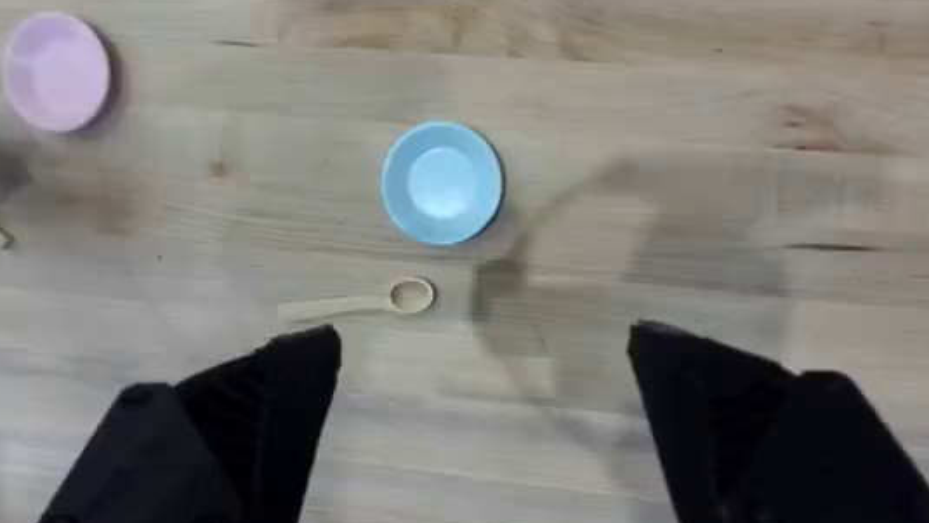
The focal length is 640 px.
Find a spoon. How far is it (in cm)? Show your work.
Position in the image: (408, 297)
Edge pixels: (279, 305), (435, 294)
Apparent size = √((435 - 279)² + (305 - 294)²) = 156 px
Physical size ≈ 11.1 cm
Depth = focal length · physical size / apparent size = 640 · 11.1 / 156 = 45.5 cm
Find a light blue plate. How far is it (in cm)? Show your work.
Position in the image: (443, 171)
Edge pixels: (441, 122), (441, 244)
Apparent size = 244 - 122 = 122 px
Physical size ≈ 7.7 cm
Depth = focal length · physical size / apparent size = 640 · 7.7 / 122 = 40.4 cm
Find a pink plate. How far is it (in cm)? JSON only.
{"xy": [58, 61], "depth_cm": 43.8}
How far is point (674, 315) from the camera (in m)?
0.411
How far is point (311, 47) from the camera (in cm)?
42.0
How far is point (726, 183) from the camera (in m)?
0.398
